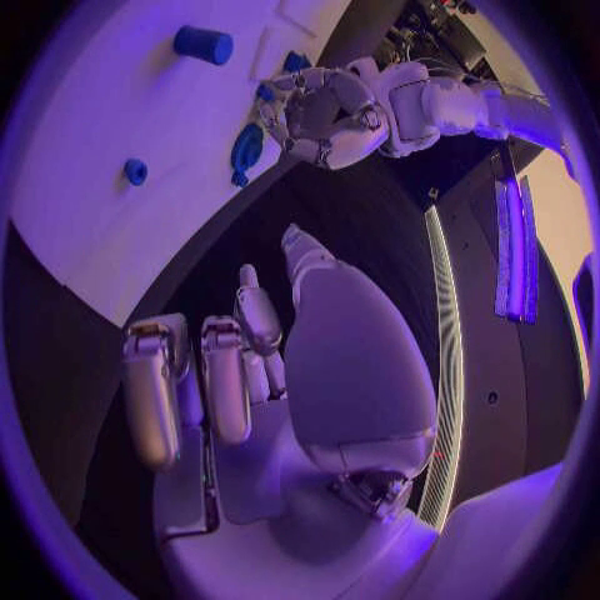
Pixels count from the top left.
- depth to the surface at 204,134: 120 millimeters.
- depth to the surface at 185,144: 108 millimeters.
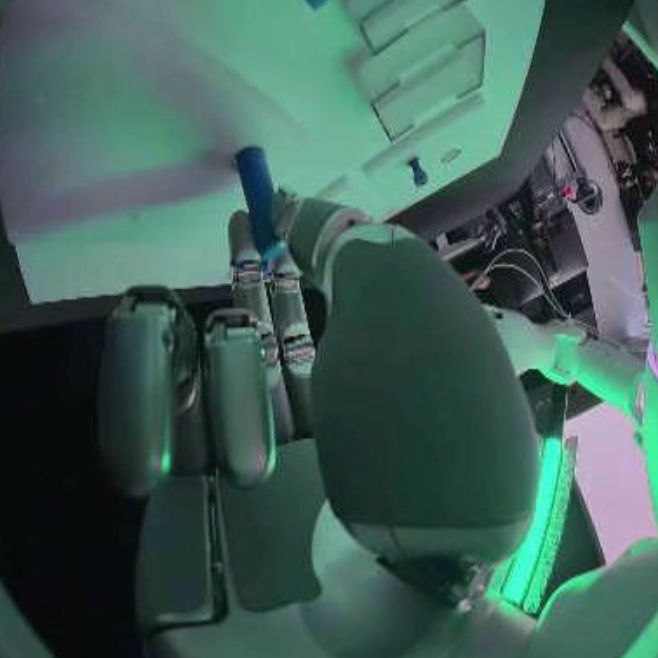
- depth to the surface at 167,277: 208 millimeters.
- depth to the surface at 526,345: 381 millimeters.
